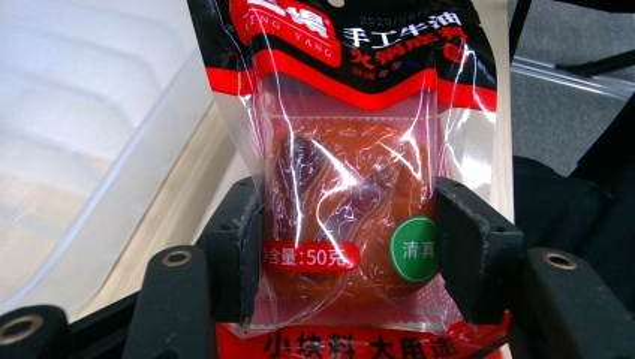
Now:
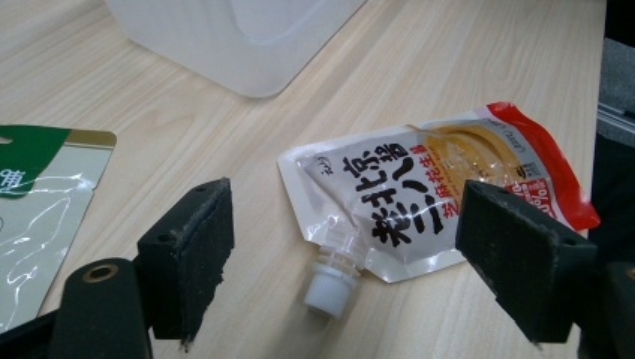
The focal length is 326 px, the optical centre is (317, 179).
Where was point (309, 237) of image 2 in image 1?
out of view
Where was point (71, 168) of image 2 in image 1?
out of view
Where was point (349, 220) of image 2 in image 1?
out of view
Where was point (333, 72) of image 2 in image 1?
[179, 221]
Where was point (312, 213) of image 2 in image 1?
out of view
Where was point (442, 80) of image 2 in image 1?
hidden
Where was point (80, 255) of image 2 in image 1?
out of view
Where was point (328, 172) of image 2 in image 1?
out of view
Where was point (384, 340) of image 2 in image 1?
out of view
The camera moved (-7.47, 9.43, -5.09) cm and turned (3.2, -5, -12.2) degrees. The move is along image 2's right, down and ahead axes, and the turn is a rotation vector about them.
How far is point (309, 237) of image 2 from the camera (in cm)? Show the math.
Same point in image 1: out of view, so can't triangulate
Depth ≈ 15.3 cm
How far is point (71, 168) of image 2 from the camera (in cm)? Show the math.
Same point in image 1: out of view, so can't triangulate
Depth ≈ 17.5 cm
